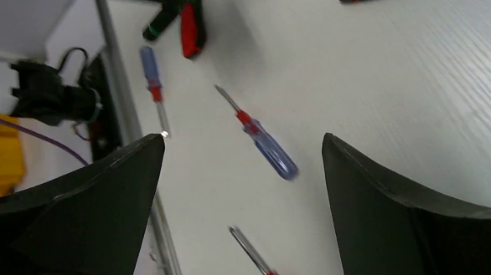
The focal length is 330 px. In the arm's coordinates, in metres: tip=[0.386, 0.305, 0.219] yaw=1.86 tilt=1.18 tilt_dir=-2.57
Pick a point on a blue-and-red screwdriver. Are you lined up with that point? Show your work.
Blue-and-red screwdriver: pixel (266, 139)
Spot straight below the gripper: (368, 159)
Offset right in the image ~ -0.113 m
Offset up in the image ~ 0.024 m
Image right, in the arm's axes = (cos(yaw), sin(yaw)) = (cos(1.86), sin(1.86)) = (-0.285, 0.958)
Image up, in the arm's axes = (-sin(yaw), cos(yaw)) = (-0.958, -0.285)
Move = offset right * image right + offset up * image up = -0.113 * (-0.285, 0.958) + 0.024 * (-0.958, -0.285) = (0.009, -0.115) m
Goal = tip + move = (0.386, 0.305) + (0.009, -0.115) = (0.395, 0.190) m
Length of the move = sqrt(0.009**2 + (-0.115)**2) = 0.115 m
Lined up (within 0.02 m)? 0.115 >= 0.02, so no
